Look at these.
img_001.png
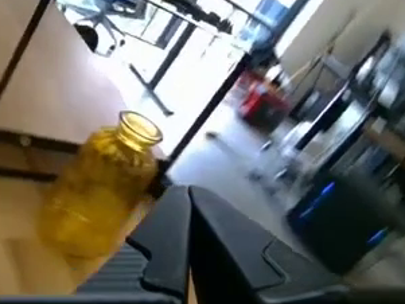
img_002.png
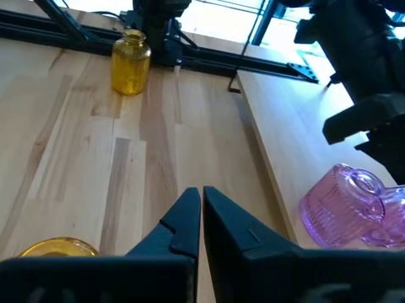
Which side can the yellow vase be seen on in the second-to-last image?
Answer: Left
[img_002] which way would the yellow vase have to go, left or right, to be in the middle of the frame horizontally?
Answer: Right
